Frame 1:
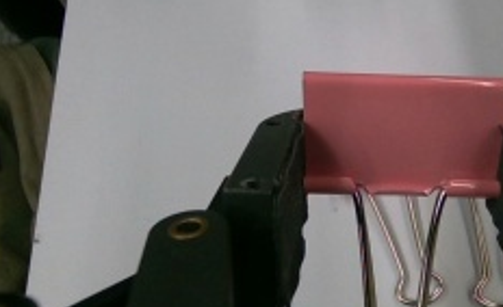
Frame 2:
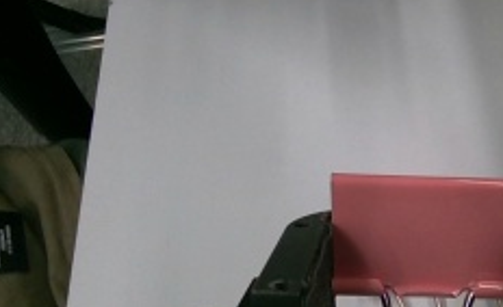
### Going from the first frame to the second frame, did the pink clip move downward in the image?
Yes

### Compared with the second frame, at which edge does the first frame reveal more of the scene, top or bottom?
Bottom

